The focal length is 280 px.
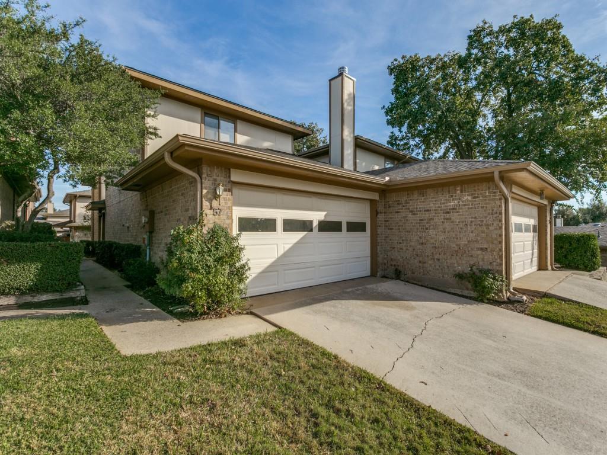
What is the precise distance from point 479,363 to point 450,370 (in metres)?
0.52

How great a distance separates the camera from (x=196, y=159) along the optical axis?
18.1ft

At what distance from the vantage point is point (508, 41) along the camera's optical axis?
18.4 metres

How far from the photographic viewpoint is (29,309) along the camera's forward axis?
5.59 meters

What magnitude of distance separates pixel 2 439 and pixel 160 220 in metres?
6.12

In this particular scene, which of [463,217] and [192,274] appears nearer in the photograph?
[192,274]

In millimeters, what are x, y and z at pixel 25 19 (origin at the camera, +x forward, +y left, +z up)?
(6520, 6423, 4795)

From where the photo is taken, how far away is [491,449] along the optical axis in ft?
7.38

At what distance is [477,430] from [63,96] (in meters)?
9.27

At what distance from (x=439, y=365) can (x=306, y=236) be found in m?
4.27

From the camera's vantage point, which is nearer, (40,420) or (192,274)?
(40,420)

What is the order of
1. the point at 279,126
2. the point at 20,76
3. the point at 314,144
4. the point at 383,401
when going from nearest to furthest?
1. the point at 383,401
2. the point at 20,76
3. the point at 279,126
4. the point at 314,144

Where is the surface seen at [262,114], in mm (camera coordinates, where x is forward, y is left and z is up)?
(11172, 1606, 4466)

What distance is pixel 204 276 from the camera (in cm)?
483

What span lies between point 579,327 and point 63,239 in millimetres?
28920

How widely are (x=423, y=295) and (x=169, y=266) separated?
18.6 ft

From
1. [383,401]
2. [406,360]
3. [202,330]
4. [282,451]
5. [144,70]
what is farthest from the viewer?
[144,70]

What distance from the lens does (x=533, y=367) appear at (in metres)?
3.58

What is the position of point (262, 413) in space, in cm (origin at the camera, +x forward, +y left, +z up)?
(254, 37, -168)

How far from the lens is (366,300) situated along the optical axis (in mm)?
6227

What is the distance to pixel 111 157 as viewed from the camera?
272 inches

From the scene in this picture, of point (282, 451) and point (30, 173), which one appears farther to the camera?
point (30, 173)

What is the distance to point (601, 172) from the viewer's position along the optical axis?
52.2ft
